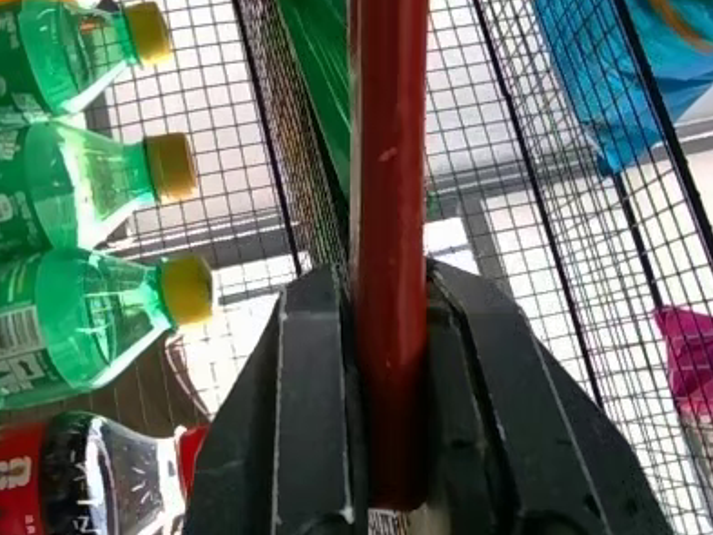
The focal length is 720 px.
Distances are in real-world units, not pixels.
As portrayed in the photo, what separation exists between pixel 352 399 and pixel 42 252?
10.26 inches

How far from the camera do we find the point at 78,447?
0.801ft

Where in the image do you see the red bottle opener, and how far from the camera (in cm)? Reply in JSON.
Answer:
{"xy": [387, 147], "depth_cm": 6.9}

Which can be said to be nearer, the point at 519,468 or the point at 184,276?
the point at 519,468

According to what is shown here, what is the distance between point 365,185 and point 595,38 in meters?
0.284

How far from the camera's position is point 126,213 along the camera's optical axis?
32.2 cm

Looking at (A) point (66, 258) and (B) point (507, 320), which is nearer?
(B) point (507, 320)

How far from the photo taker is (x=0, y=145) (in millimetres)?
285

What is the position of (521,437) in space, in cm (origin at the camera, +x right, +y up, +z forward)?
(1.5, -1.5, 6.6)

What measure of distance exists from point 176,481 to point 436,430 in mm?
213

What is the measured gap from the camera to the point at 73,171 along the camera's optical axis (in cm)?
29.6

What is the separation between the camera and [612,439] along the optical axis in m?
0.070

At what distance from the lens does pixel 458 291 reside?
3.31 inches

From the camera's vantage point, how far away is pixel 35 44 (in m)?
0.301

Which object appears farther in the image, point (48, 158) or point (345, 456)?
point (48, 158)

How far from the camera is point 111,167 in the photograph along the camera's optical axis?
0.309 meters

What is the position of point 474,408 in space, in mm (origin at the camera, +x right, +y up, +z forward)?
(11, -13, 69)
